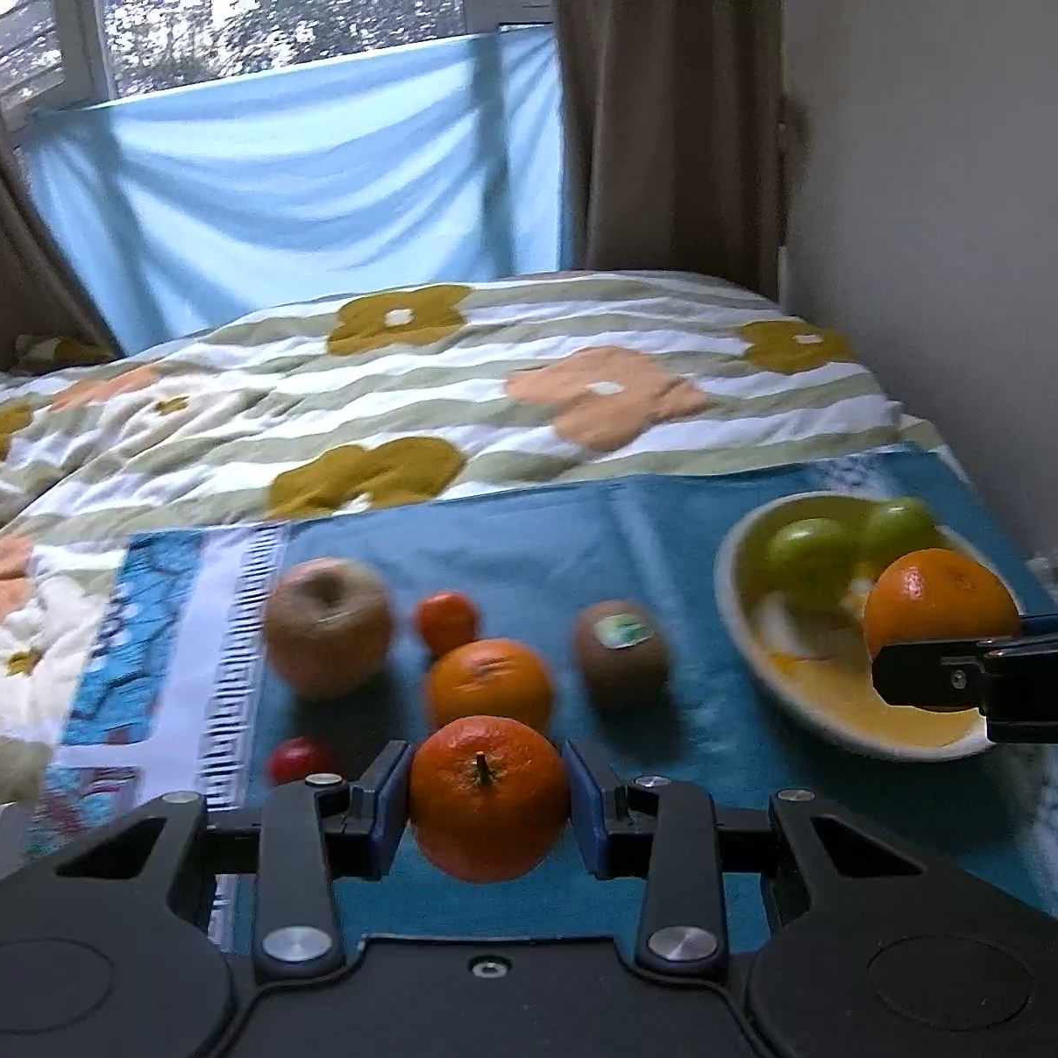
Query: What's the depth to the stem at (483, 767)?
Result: 12.2cm
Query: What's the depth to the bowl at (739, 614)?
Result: 32.0cm
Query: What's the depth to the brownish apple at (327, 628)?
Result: 30.2cm
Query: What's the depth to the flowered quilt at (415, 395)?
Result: 92.7cm
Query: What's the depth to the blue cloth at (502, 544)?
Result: 41.7cm
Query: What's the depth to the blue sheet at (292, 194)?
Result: 127.9cm
